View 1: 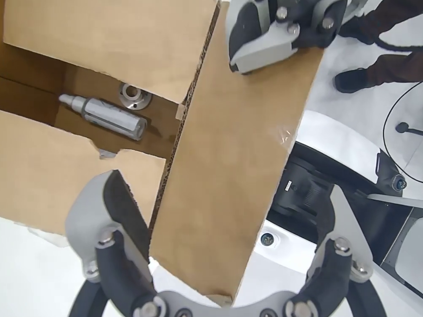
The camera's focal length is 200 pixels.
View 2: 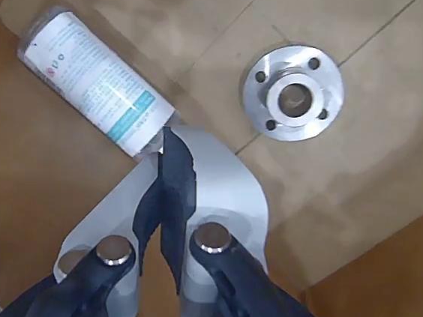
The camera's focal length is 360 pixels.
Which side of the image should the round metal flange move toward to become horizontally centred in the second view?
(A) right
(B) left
(B)
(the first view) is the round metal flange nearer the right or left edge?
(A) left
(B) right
(A)
